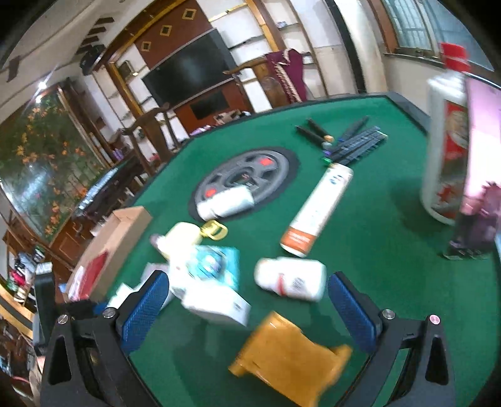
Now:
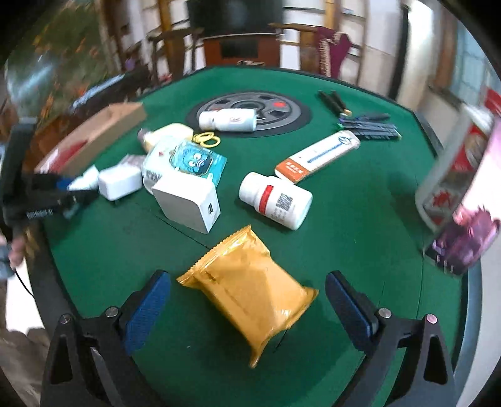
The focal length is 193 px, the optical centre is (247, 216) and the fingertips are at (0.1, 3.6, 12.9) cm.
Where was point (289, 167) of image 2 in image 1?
[294, 239]
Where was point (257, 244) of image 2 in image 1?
[286, 324]
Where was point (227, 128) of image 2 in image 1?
[228, 213]
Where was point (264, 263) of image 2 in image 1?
[296, 339]
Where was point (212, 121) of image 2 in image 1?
[211, 211]
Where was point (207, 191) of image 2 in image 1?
[231, 300]
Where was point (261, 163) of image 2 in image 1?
[269, 240]
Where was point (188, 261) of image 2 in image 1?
[233, 352]
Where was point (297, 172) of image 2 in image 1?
[303, 241]
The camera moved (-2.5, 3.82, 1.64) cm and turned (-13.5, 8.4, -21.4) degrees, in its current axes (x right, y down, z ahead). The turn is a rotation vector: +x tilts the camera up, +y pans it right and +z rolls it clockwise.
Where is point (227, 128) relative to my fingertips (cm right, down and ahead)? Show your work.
In image 1: (228, 213)
Lens distortion: too large to triangulate
Depth ~ 25.1 cm
Right of the camera ~ -2.8 cm
Down from the camera ~ -12.5 cm
Offset = (right, down, depth) - fingertips = (-2.8, -12.5, 25.1) - (0.1, 3.6, 12.9) = (-2.9, -16.1, 12.2) cm
Between the fingers? no
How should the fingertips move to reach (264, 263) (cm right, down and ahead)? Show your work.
In image 1: (296, 339)
Lens distortion: large, but it has little effect on this depth
With the camera's turn undone = (296, 339) rotated by (13.5, -8.4, 21.4) degrees = (229, 285)
Parallax in x = 229 - 264 = -35 px
Pixels from centre = 229 - 247 = -18 px
Depth = (focal length * move right - pixels from centre * move ahead) / parallax = (193 * (-2.5) - (-18) * 1.64) / (-35) = (-482.5 - (-29.52)) / (-35) = -452.98 / (-35) = 12.9 cm
Right of the camera = (x - centre x) * depth / focal length = (264 - 247) * 12.9 / 193 = 1.1 cm
Down from the camera = (y - centre y) * depth / focal length = (263 - 216) * 12.9 / 193 = 3.1 cm
Offset = (right, down, depth) - fingertips = (1.1, 3.1, 12.9) - (0.1, 3.6, 12.9) = (1.0, -0.5, 0.0) cm
Between the fingers? yes
